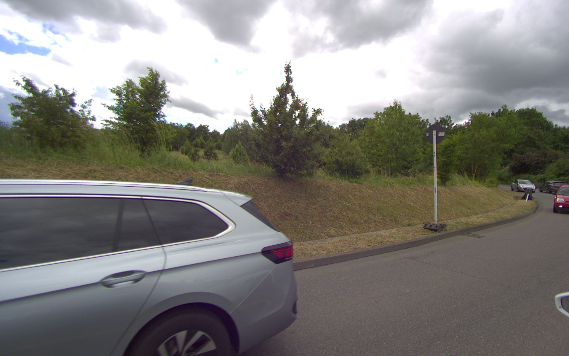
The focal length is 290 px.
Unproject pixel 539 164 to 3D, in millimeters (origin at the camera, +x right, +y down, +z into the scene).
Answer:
(43109, -2597, 49771)

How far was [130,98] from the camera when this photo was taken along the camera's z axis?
9.80 m

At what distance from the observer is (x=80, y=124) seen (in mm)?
7874

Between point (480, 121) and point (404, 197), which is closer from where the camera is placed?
point (404, 197)

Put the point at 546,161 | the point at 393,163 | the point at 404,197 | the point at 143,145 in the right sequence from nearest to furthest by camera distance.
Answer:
the point at 143,145, the point at 404,197, the point at 393,163, the point at 546,161

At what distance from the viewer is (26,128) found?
6.72 meters

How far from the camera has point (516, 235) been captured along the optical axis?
8.34 m

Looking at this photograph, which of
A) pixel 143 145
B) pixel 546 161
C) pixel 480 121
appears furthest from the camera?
pixel 546 161

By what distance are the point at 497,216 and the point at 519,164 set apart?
53.9m

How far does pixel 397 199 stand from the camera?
11526 mm

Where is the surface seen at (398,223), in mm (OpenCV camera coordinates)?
(3669, 1371, 9559)

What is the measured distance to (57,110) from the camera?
24.4 ft

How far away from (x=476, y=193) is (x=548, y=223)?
20.7 feet

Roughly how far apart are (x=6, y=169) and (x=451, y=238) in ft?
34.8

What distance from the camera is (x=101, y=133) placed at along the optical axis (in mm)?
8294

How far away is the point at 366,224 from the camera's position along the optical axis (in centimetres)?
885

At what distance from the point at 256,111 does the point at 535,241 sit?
28.3 ft

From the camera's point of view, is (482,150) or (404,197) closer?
(404,197)

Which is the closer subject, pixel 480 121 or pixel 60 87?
pixel 60 87

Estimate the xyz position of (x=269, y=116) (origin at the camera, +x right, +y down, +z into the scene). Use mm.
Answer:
(-494, -1805, 8608)

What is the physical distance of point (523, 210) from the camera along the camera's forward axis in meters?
14.2

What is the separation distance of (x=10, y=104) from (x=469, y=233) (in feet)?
41.0

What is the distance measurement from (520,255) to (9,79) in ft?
40.1
